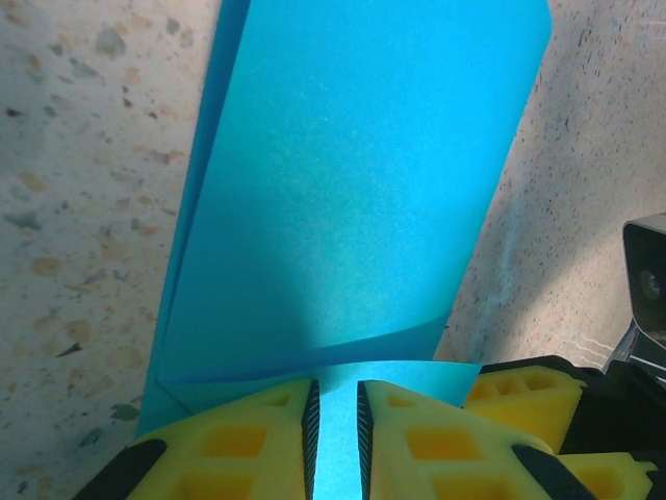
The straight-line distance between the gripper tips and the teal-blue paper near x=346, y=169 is 5 cm.
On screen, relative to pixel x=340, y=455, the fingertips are higher.
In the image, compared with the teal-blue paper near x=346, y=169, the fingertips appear lower.
